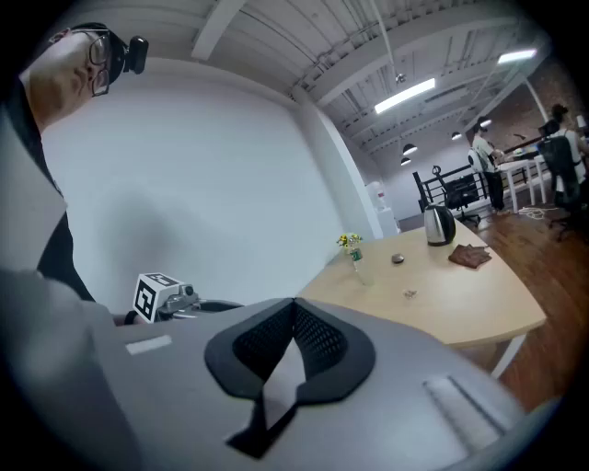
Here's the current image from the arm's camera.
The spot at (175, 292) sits 18.6 centimeters from the camera.
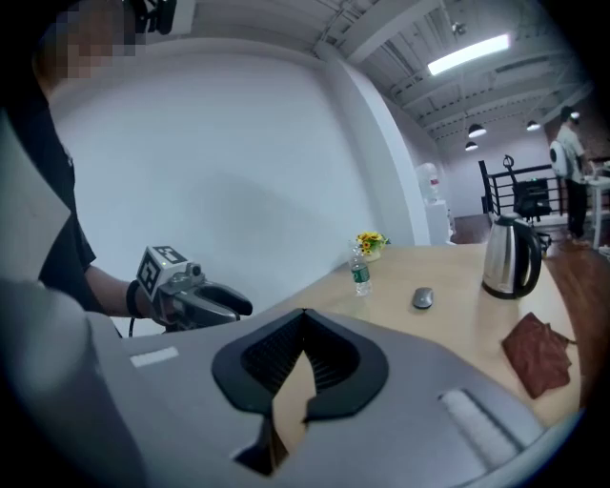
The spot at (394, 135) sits 102.4 centimeters from the camera.
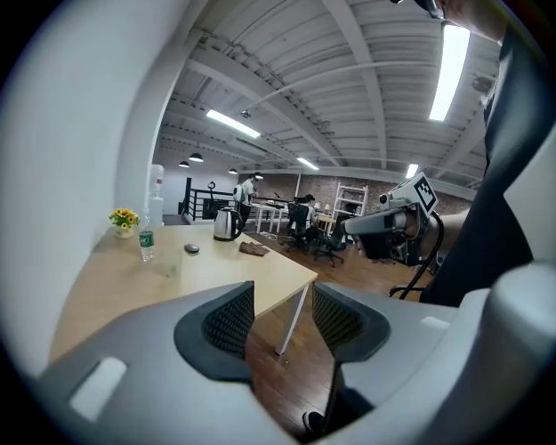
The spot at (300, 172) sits 524.8 centimeters from the camera.
